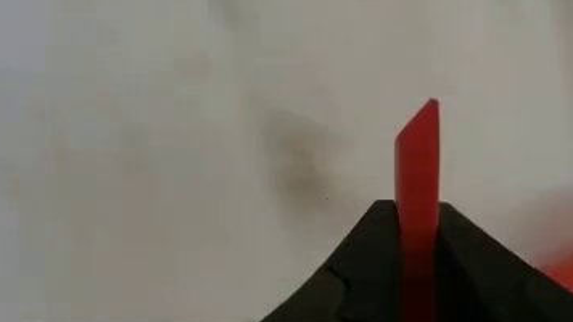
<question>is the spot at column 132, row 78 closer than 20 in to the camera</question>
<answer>Yes.</answer>
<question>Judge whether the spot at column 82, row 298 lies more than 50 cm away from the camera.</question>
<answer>No.</answer>
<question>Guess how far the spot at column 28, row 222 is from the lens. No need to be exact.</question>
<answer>22 cm.</answer>
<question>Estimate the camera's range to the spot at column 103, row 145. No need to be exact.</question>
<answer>22 cm.</answer>
